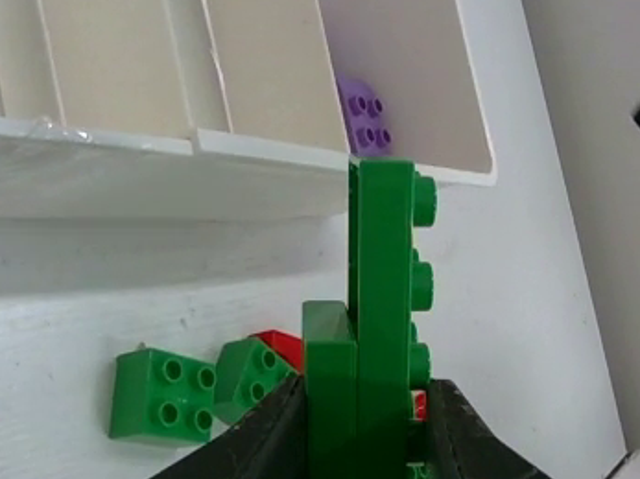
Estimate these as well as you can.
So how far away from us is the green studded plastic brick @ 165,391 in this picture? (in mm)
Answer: About 259 mm.
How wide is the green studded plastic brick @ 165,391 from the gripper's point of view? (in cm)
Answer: About 3.5 cm.
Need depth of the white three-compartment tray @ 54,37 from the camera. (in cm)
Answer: About 25.7 cm.
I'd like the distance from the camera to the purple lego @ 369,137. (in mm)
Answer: About 360 mm.
